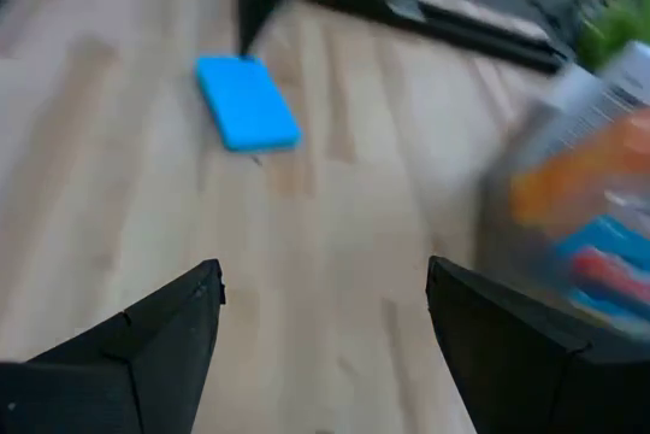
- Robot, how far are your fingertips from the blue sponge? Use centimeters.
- 25.6 centimetres
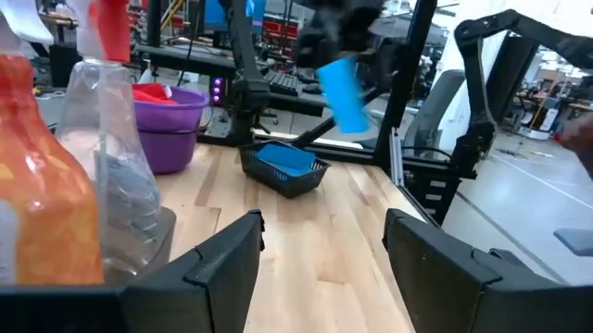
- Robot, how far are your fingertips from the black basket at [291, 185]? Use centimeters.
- 40.8 centimetres
